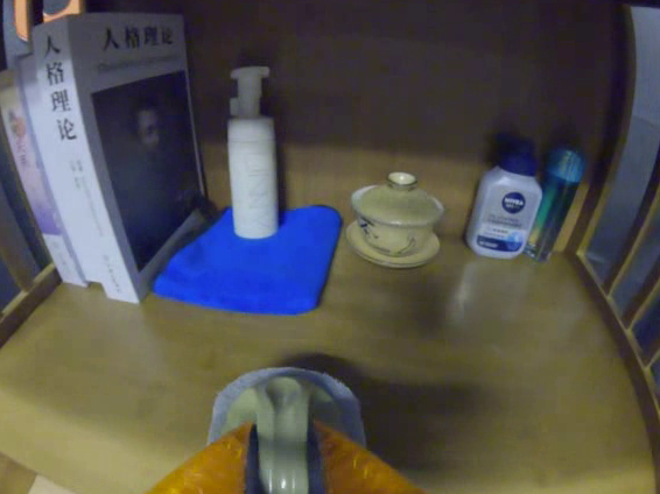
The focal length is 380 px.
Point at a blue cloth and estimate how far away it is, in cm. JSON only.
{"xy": [238, 275], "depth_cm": 30.0}
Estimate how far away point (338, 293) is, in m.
0.311
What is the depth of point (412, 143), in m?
0.320
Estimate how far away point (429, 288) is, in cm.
31.3
